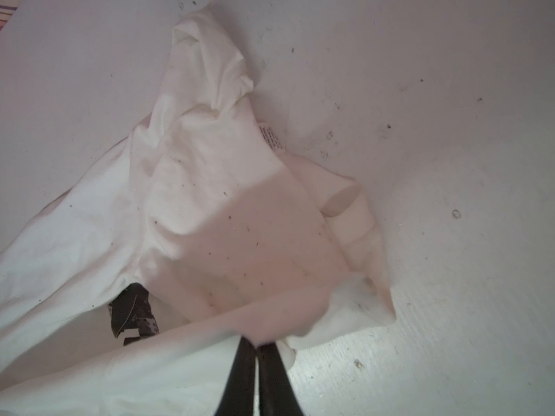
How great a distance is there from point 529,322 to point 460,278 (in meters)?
0.041

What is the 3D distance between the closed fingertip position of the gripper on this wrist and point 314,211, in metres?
0.106

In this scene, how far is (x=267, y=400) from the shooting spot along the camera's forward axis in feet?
0.199

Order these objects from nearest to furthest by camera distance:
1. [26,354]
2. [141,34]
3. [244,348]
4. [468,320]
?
1. [244,348]
2. [468,320]
3. [141,34]
4. [26,354]

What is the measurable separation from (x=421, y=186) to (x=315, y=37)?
0.444ft

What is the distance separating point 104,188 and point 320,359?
264 millimetres

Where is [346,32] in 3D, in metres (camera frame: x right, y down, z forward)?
(0.052, -0.127, 0.186)

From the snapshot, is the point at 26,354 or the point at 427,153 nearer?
the point at 427,153

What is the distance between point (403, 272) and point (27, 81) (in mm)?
467

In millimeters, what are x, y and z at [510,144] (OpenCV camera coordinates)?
(148, -38, 165)

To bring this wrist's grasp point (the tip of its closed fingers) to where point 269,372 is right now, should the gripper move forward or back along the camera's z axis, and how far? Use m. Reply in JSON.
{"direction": "back", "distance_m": 0.025}

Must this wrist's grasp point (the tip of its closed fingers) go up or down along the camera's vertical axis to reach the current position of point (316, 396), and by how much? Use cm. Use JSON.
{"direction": "down", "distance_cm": 9.2}

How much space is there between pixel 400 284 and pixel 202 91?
0.684 feet

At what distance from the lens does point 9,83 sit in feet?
0.912

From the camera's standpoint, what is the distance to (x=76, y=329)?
0.819 ft

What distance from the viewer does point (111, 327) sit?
23.7cm

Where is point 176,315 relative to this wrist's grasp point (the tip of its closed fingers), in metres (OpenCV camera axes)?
(-0.088, 0.048, 0.124)

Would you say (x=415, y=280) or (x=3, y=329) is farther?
(x=3, y=329)

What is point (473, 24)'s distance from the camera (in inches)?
6.64

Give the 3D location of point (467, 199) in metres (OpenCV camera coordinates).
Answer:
(0.126, -0.005, 0.170)

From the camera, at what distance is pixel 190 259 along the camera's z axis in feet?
0.669

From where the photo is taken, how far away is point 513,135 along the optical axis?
164mm

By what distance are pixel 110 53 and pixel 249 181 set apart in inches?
8.52

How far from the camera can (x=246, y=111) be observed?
0.603 feet

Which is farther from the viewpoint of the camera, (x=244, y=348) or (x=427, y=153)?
(x=427, y=153)

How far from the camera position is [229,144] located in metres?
0.189

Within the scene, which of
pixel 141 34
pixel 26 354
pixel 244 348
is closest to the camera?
pixel 244 348
